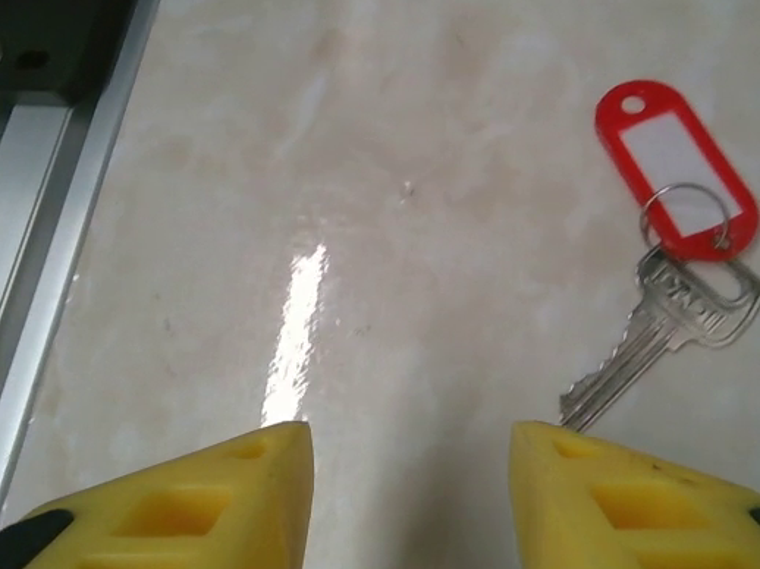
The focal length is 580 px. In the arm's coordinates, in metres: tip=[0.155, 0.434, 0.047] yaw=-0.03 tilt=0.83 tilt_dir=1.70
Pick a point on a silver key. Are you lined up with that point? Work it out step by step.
Silver key: pixel (682, 310)
Spot straight below the gripper: (438, 450)
Gap right in the picture ≈ 0.055 m
Gap up in the picture ≈ 0.028 m
Picture right, in the arm's axes = (cos(yaw), sin(yaw)) = (cos(-0.03), sin(-0.03)) = (1.000, -0.030)
Picture up, in the arm's axes = (-sin(yaw), cos(yaw)) = (0.030, 1.000)
Move = gap right * picture right + gap up * picture up = 0.055 * (1.000, -0.030) + 0.028 * (0.030, 1.000) = (0.056, 0.026) m
Goal = tip + move = (0.155, 0.434) + (0.056, 0.026) = (0.211, 0.460) m
Distance to move = sqrt(0.056^2 + 0.026^2) = 0.062 m
Lined up (within 0.02 m)? 0.062 >= 0.02, so no
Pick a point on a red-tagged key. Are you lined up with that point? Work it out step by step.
Red-tagged key: pixel (650, 131)
Spot straight below the gripper: (438, 450)
Gap right in the picture ≈ 0.054 m
Gap up in the picture ≈ 0.072 m
Picture right, in the arm's axes = (cos(yaw), sin(yaw)) = (cos(-0.03), sin(-0.03)) = (1.000, -0.030)
Picture up, in the arm's axes = (-sin(yaw), cos(yaw)) = (0.030, 1.000)
Move = gap right * picture right + gap up * picture up = 0.054 * (1.000, -0.030) + 0.072 * (0.030, 1.000) = (0.056, 0.070) m
Goal = tip + move = (0.155, 0.434) + (0.056, 0.070) = (0.211, 0.504) m
Distance to move = sqrt(0.056^2 + 0.070^2) = 0.090 m
Lined up (within 0.02 m)? 0.090 >= 0.02, so no
